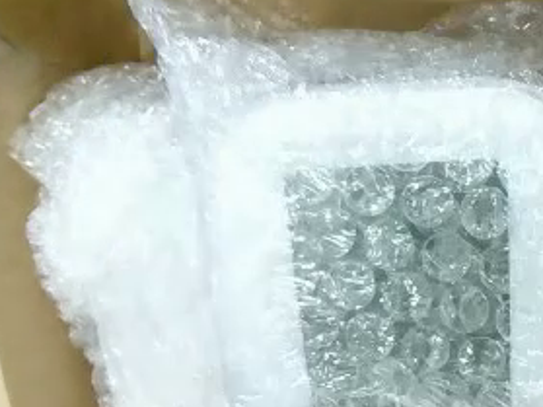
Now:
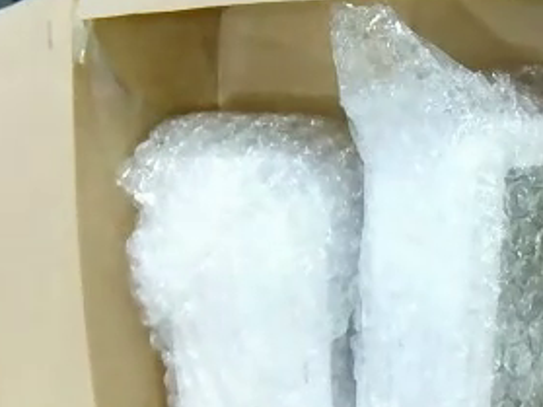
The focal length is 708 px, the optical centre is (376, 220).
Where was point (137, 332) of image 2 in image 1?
[56, 327]
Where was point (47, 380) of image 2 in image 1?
out of view
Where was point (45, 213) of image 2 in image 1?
out of view
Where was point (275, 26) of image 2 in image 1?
out of view
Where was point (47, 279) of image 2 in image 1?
out of view
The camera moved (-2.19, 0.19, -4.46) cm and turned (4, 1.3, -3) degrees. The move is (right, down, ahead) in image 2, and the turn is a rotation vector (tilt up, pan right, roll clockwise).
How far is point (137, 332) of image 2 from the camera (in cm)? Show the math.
Same point in image 1: (56, 327)
Lens distortion: too large to triangulate
Depth ≈ 25.6 cm
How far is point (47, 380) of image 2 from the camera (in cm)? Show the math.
Same point in image 1: out of view, so can't triangulate
Depth ≈ 25.6 cm
